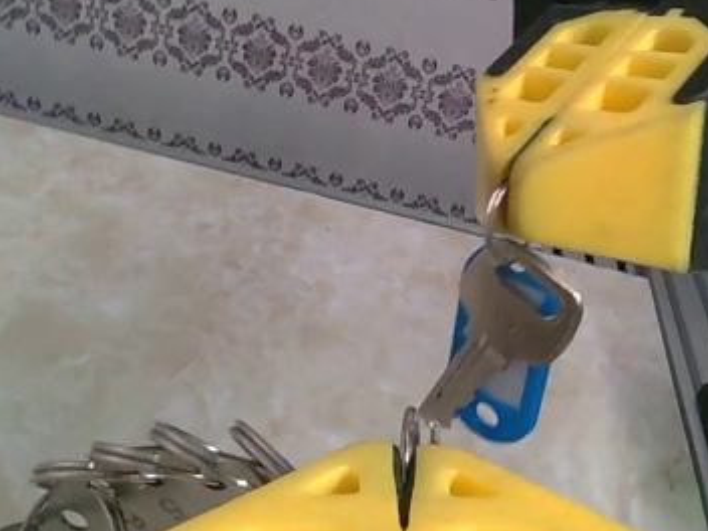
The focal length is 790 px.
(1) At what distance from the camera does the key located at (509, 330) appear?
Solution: 157 millimeters
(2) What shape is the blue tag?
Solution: Roughly rectangular with rounded corners
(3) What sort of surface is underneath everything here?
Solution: A pale, mottled, marble-like surface
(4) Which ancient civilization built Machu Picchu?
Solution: Machu Picchu was built by the Inca.
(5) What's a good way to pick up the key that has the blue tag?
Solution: Pinch its ring gently
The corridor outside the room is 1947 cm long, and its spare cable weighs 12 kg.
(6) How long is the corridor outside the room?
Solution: The corridor is 1947 cm long.
